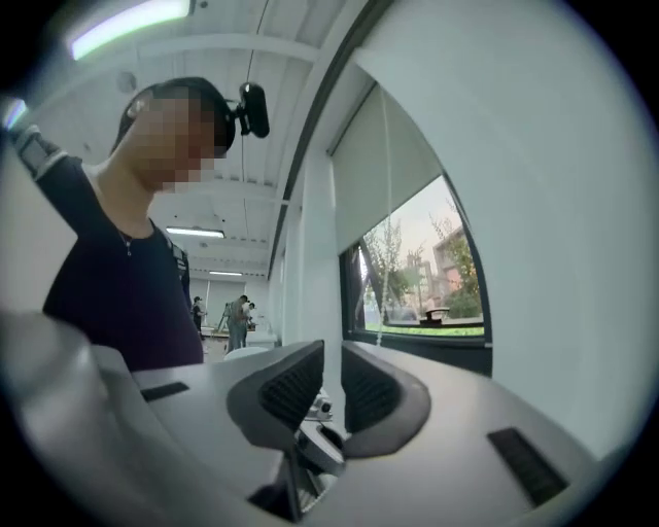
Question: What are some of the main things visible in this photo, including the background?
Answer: person, window, blind, ceiling lights, gripper jaws, people in background

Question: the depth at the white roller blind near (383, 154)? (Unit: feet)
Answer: 2.0

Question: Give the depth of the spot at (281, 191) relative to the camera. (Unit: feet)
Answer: 6.1

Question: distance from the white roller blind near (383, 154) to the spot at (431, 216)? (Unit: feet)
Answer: 1.2

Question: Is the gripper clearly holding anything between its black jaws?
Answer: No, it doesn't appear to be holding anything.

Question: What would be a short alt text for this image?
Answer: Fisheye gripper view of a person beside a window

